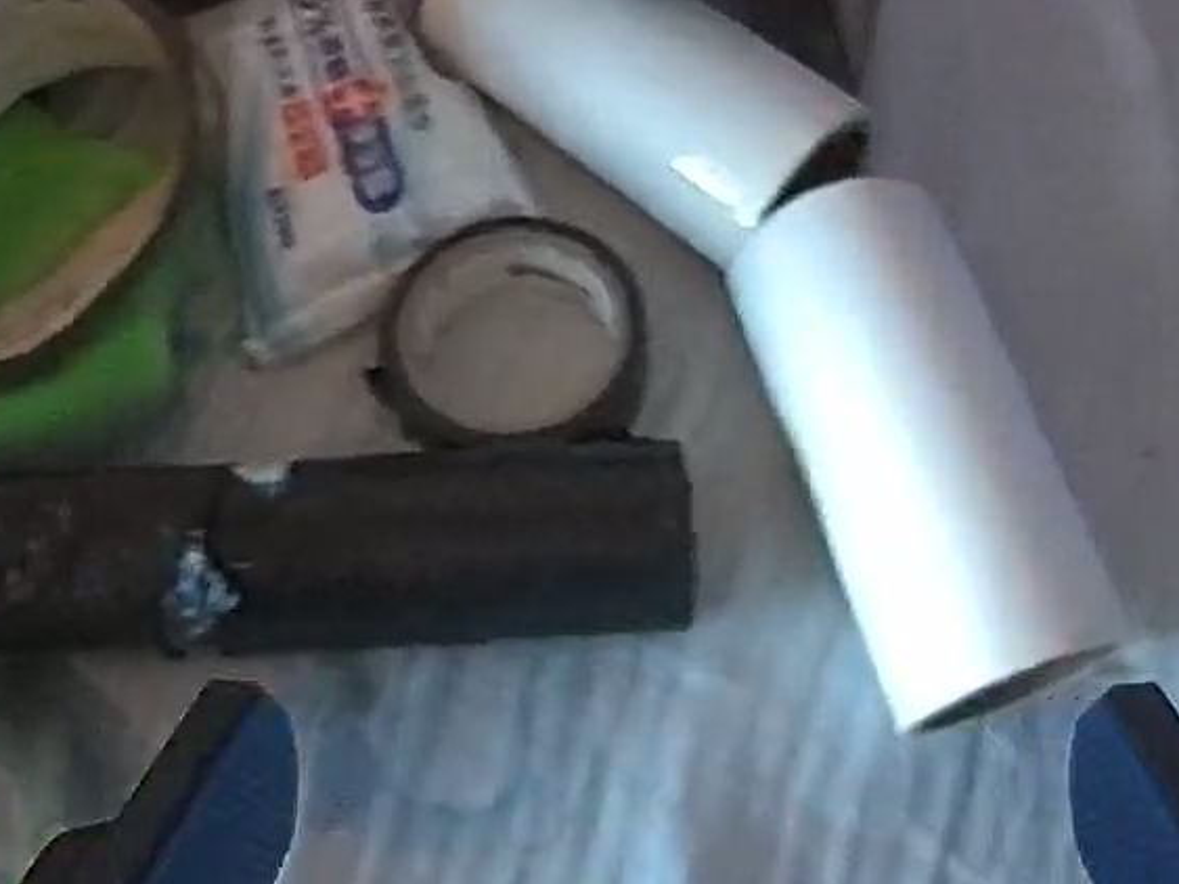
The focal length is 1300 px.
Operator: What length does the white tube seen at x=916, y=474 have? Answer in millimetres.
Robot: 100
Operator: Can I get the width of the white tube seen at x=916, y=474? Answer in millimetres.
Robot: 43
Operator: How much distance separates the camera from the white tube seen at x=916, y=474? Answer in millimetres.
Robot: 221
Operator: How far apart, point to point, are the white tube seen at x=916, y=474 and the black cylinder seen at x=313, y=547? Answer in millimetres.
Robot: 104
